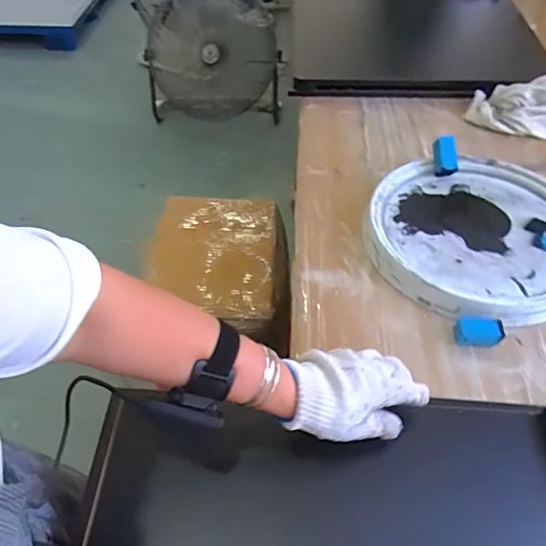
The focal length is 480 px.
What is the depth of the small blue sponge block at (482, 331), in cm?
56.9
